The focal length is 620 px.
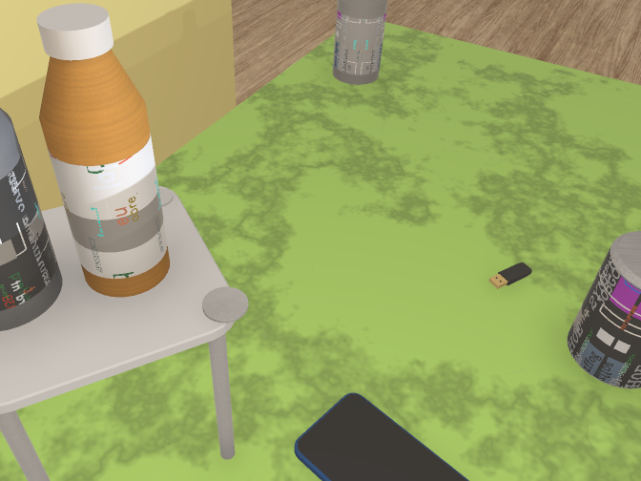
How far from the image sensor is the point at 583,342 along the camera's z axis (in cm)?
50.7

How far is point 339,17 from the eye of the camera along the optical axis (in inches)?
32.53

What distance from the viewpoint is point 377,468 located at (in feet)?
1.427

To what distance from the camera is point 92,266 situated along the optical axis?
0.333 m

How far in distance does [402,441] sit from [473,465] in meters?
0.053

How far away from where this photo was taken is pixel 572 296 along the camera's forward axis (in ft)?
1.911

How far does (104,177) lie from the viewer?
11.49 inches

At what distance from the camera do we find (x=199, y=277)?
36.1 cm

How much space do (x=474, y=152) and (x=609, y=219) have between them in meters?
0.171

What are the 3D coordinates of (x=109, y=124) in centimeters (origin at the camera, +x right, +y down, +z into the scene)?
(-9.6, -5.3, 27.8)

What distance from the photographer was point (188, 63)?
1.129m

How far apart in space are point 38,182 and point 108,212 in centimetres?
68.7

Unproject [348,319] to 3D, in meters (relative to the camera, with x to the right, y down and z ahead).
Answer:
(0.025, 0.069, 0.547)

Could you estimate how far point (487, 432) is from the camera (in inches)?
18.52

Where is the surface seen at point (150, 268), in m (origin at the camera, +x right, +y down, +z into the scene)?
(-0.095, 0.016, 0.343)
